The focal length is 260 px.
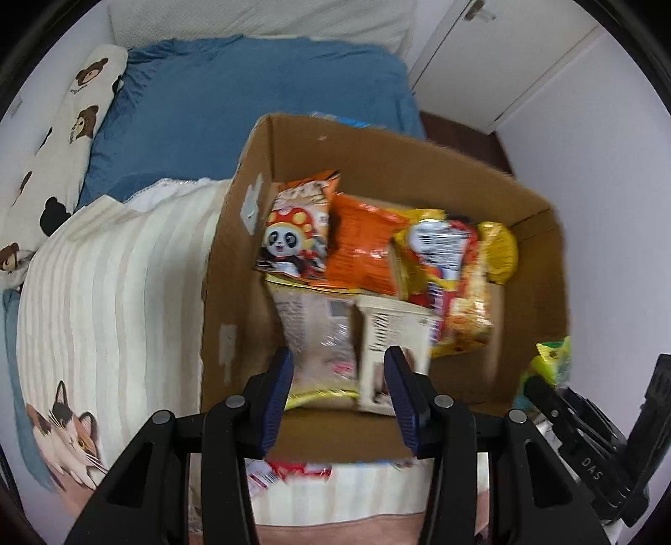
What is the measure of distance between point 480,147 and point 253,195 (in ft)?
6.73

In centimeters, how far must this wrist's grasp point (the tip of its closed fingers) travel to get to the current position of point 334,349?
8.8

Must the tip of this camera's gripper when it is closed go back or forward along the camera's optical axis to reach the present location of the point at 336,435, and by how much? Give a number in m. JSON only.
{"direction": "forward", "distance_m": 0.058}

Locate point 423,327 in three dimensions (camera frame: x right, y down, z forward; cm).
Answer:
(7.9, 4.0, 22.8)

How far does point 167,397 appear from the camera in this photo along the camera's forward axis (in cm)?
21.4

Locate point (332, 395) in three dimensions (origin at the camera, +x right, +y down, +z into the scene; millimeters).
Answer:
(-6, 109, 234)

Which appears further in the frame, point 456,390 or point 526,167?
point 526,167

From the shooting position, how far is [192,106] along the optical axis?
0.60m

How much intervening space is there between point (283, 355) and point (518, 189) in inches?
11.12

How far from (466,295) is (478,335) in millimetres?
50

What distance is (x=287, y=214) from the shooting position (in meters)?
0.23

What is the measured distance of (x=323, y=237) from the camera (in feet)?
0.73

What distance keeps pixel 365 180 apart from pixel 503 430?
0.816ft

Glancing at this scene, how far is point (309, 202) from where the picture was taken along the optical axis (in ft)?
0.74

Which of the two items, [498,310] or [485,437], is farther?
[498,310]

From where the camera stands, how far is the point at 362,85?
784 mm

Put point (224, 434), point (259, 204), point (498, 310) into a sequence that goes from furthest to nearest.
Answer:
1. point (498, 310)
2. point (259, 204)
3. point (224, 434)

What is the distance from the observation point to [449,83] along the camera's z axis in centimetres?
124.3

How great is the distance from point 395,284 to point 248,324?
158 mm

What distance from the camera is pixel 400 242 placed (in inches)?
10.55

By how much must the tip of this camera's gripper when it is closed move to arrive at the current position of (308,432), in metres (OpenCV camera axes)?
(-0.026, 0.090, 0.059)

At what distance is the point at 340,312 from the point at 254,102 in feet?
2.68

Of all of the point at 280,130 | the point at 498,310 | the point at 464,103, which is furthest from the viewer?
the point at 464,103

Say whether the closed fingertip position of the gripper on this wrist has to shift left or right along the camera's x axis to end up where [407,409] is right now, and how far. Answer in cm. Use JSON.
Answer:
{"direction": "right", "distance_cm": 2.4}

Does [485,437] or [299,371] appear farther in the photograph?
[299,371]

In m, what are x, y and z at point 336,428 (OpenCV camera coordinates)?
(-0.003, 0.129, 0.203)

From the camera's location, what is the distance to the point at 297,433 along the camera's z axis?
0.18 m
